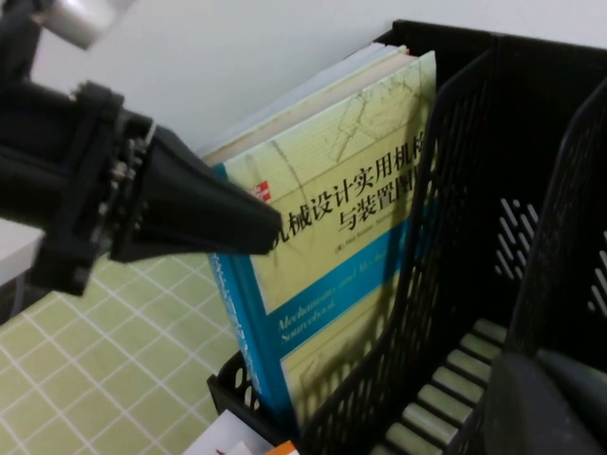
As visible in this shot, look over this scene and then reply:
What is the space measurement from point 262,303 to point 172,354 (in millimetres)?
251

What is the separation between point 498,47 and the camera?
1.400 ft

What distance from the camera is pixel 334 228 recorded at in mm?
395

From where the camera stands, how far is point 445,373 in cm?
52.6

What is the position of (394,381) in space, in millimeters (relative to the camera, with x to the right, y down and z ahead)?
(81, 122, 476)

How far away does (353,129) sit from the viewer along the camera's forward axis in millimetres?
376

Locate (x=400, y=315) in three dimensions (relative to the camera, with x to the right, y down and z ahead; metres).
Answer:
(0.082, 0.064, 0.452)

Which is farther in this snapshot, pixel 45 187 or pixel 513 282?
pixel 513 282

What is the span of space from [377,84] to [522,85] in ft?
0.420

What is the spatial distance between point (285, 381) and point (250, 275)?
0.105 meters

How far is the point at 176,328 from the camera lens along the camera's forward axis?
0.609 meters

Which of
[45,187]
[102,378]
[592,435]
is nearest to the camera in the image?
[592,435]

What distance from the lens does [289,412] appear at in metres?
0.433

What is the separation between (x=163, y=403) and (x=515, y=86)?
0.410 m

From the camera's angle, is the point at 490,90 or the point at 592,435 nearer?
the point at 592,435

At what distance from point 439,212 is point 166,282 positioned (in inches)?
13.66

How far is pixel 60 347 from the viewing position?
0.609m

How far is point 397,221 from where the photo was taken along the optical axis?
44.8cm

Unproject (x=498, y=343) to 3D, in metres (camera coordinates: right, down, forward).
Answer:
(0.191, 0.104, 0.546)

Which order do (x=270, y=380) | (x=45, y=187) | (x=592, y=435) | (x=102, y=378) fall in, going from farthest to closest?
(x=102, y=378), (x=270, y=380), (x=45, y=187), (x=592, y=435)

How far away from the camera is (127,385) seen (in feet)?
1.839

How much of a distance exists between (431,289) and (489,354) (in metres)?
0.112

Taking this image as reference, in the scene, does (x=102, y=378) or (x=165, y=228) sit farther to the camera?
(x=102, y=378)
